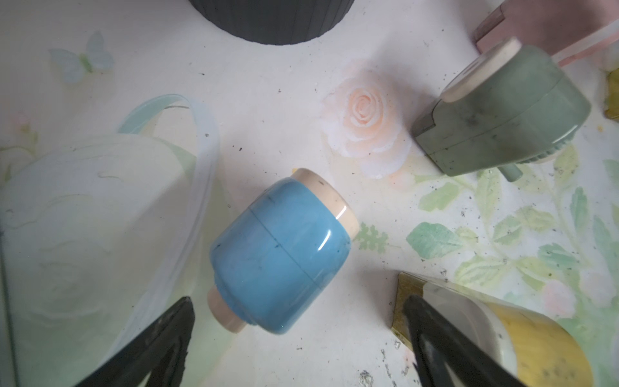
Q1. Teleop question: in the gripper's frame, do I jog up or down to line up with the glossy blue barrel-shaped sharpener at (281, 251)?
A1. up

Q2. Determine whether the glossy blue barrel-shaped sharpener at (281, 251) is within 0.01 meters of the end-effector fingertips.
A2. nope

